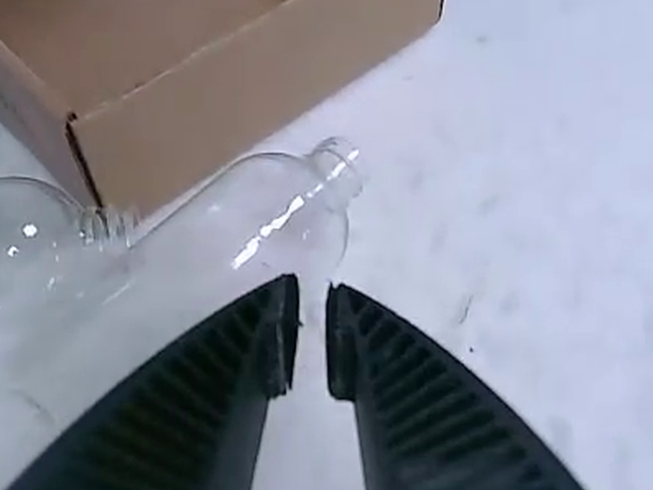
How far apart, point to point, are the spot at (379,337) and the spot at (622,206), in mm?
~137mm
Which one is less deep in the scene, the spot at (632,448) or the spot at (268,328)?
The spot at (268,328)
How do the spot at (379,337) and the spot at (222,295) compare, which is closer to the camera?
The spot at (379,337)
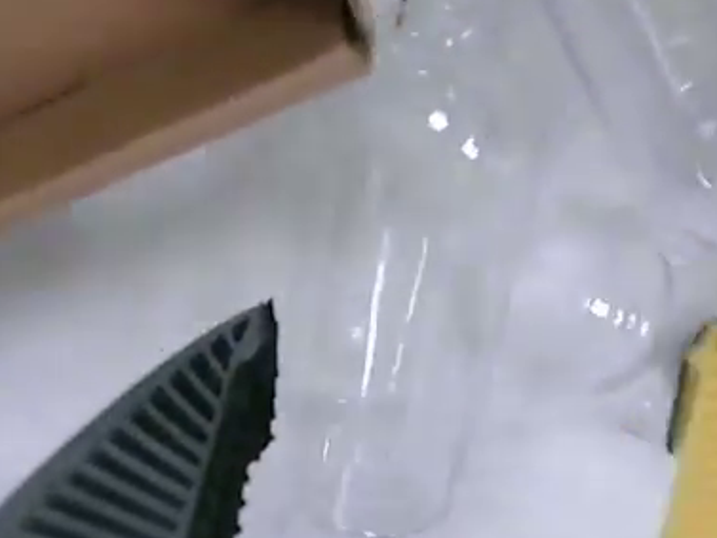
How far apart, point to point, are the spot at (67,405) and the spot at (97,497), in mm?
~121mm
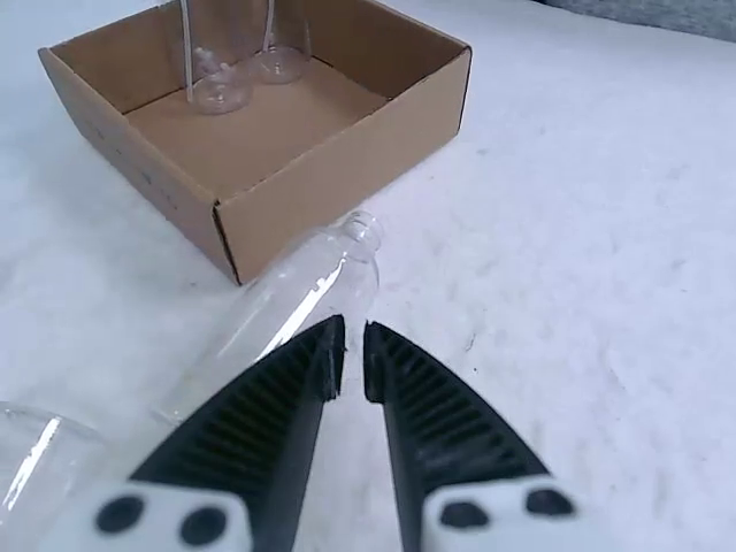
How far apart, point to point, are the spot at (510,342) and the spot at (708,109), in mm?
~211mm
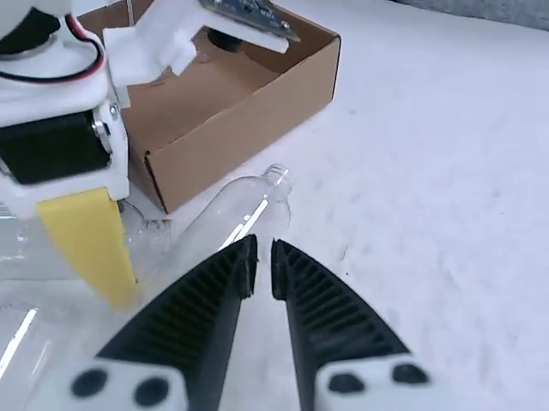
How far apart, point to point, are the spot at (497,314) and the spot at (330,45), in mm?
~182mm
